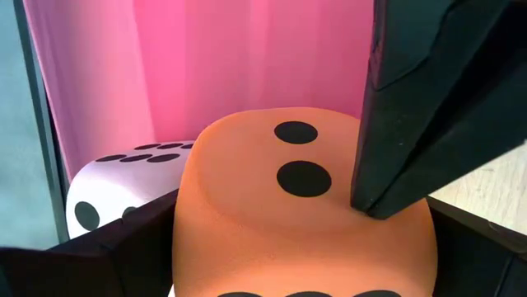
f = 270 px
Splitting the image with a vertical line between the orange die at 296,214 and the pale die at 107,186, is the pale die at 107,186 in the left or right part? Left.
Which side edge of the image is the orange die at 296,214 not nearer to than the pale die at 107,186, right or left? Left.
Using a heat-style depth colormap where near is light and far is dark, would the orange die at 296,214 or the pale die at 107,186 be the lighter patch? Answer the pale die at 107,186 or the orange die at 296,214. The orange die.
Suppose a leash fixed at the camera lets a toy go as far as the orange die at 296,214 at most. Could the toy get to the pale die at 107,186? No.
